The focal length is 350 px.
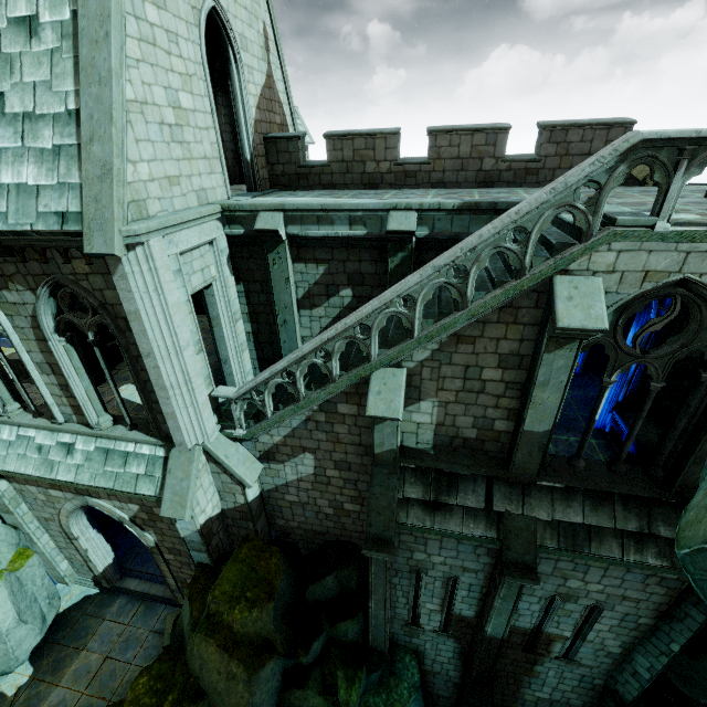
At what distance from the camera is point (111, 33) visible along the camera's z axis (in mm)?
5855

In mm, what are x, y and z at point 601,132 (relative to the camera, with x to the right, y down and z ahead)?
(6884, -6148, 9812)

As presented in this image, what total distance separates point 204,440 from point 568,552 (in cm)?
896

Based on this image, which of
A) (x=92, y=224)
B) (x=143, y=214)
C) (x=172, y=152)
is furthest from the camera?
(x=172, y=152)

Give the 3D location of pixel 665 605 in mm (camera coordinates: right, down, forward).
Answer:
(7331, 5930, 8305)

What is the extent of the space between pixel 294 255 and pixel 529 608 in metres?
11.3

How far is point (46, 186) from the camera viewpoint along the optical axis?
6.48 m

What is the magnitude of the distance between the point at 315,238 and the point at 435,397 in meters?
4.99

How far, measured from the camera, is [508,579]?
7570 mm

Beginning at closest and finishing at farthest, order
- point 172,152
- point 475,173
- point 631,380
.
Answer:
point 172,152
point 631,380
point 475,173

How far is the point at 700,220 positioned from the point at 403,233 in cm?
507

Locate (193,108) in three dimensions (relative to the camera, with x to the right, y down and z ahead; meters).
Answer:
(-3.72, -5.70, 8.23)

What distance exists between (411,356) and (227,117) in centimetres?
1369

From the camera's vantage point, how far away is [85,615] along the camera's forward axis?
1257 cm

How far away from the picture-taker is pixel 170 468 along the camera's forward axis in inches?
357

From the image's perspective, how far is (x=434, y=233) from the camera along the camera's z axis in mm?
8383

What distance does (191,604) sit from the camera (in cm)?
926

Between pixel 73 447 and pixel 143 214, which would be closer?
pixel 143 214

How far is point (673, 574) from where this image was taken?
24.5 feet

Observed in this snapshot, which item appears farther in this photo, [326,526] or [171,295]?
[326,526]

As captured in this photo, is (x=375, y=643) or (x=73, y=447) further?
(x=375, y=643)

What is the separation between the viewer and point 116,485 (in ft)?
31.1

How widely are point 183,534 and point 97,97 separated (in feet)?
33.0
